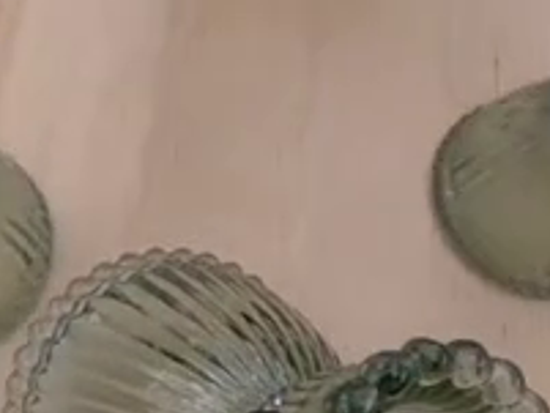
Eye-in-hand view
Relative to the camera, the spot at (395,332) sits at a depth of 0.271 m.
The depth of the spot at (329,88) is 0.301 m.
Taking depth into account, the spot at (64,45) and the spot at (395,332) are 0.140 m apart.
For the spot at (370,20) versus the spot at (42,277), the deeper object is the spot at (370,20).
